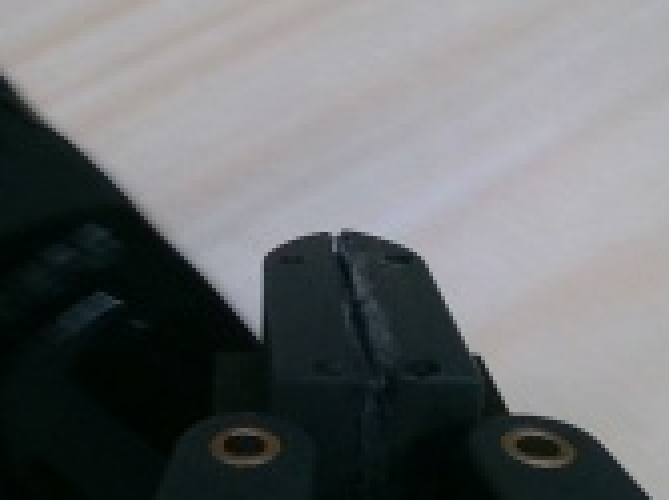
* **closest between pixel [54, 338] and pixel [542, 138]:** Pixel [54, 338].
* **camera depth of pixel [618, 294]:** 16.5 centimeters.
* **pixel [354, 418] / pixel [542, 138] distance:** 11.5 centimeters.
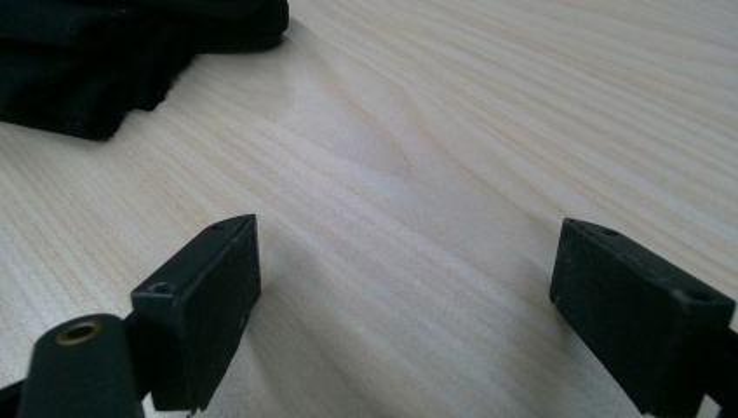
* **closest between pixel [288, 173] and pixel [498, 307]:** Pixel [498, 307].
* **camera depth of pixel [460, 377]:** 9.4 centimeters.
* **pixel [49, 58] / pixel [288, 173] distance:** 8.7 centimeters.
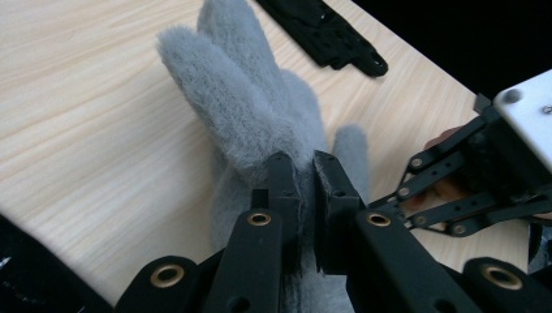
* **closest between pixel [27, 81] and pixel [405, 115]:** Pixel [27, 81].
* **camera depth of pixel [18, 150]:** 17.1 centimeters.
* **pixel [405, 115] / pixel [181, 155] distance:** 24.8 centimeters.
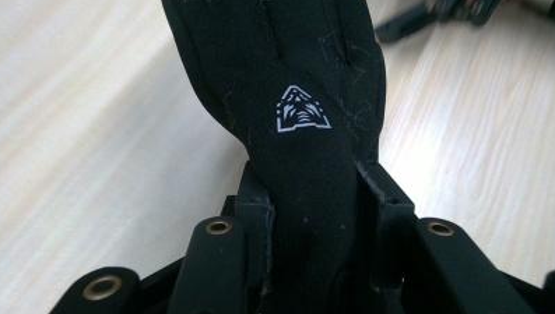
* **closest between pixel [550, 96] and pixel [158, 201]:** Pixel [158, 201].
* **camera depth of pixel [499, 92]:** 24.7 centimeters.
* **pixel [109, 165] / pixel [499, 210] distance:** 26.9 centimeters.
